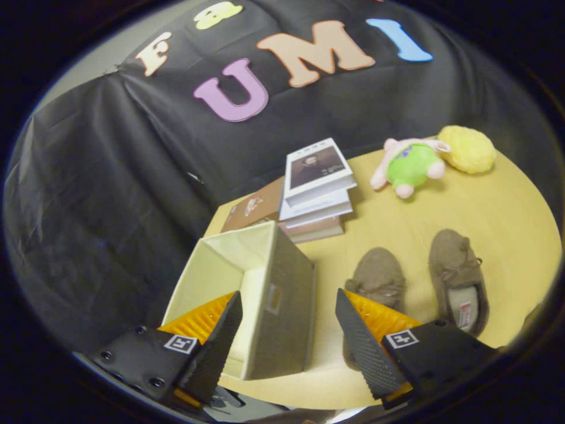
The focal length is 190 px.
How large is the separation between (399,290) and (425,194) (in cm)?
31.6

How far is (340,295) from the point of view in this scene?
0.422ft

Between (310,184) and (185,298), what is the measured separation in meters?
0.39

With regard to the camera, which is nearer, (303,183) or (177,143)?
(303,183)

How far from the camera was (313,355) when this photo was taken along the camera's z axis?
23.2 cm

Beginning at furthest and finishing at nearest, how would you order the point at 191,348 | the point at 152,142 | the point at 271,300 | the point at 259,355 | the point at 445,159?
1. the point at 152,142
2. the point at 445,159
3. the point at 271,300
4. the point at 259,355
5. the point at 191,348

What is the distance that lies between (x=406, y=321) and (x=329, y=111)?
834 mm

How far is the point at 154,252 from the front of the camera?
30.01 inches

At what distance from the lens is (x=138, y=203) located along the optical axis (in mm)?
730

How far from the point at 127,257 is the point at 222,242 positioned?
64.9 centimetres

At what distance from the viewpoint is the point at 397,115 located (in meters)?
0.60

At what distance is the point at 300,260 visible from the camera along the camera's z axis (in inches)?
13.15

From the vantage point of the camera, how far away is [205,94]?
0.69 m

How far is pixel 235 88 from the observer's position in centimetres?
66.5

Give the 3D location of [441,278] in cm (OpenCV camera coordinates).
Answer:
(22.6, 10.6, 19.0)

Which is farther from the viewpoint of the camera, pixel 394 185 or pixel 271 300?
pixel 394 185

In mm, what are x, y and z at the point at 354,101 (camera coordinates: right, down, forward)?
(282, -520, 624)
